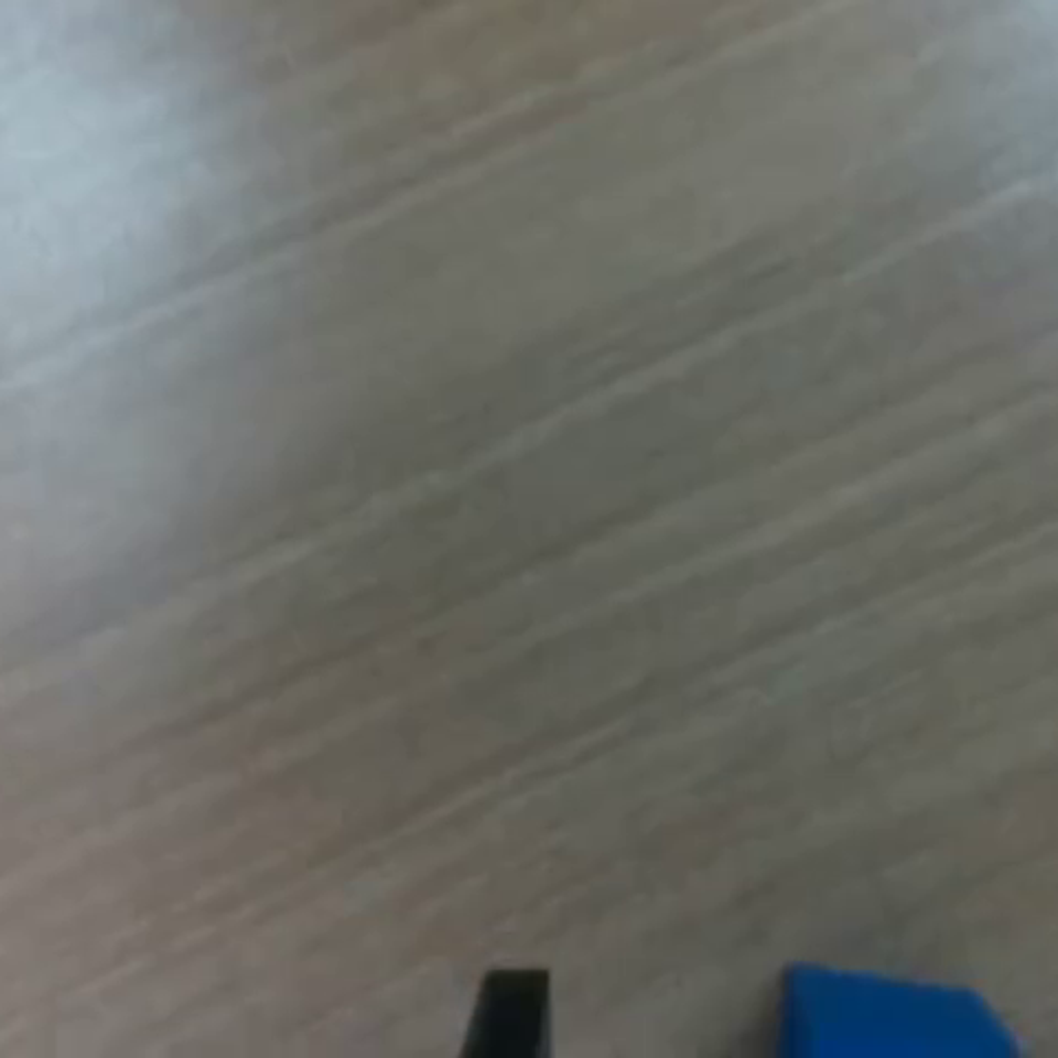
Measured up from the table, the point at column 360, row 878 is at 0.0 centimeters.
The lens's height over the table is 18.3 centimeters.
